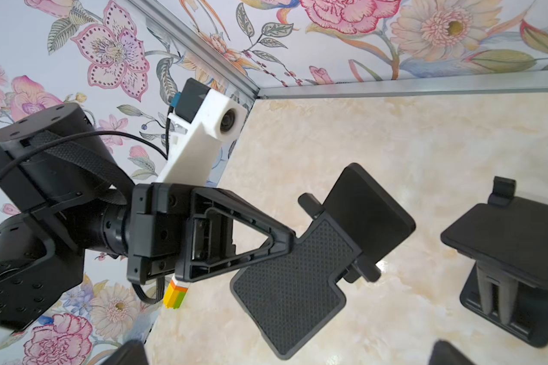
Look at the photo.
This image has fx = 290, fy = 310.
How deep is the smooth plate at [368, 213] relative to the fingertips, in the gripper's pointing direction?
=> 0.138 metres
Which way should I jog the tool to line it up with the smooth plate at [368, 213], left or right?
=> right
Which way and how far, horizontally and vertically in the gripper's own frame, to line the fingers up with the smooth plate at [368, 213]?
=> 0.062 metres to the right; 0.025 metres down
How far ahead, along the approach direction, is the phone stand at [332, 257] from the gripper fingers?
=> 0.090 metres
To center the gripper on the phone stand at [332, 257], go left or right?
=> right
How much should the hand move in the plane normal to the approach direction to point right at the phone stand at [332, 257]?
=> 0.027 metres to the right; 0.029 metres down
